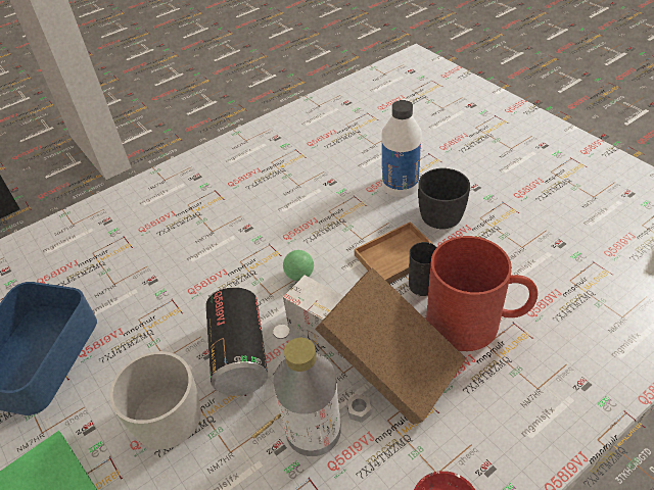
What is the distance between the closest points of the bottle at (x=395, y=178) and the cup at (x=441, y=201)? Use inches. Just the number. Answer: 1
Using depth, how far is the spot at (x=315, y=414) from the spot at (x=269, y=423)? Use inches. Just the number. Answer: 4
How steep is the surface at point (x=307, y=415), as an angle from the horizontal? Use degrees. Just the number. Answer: 90
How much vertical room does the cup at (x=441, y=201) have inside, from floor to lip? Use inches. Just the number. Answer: 2
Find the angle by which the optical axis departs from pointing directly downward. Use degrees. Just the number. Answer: 44
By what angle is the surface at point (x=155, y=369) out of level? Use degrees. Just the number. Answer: 87
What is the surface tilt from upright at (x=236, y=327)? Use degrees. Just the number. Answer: 79
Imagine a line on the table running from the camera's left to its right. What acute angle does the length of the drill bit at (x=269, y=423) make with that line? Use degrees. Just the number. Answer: 42
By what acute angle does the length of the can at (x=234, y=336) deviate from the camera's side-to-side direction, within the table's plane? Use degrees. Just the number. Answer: 79
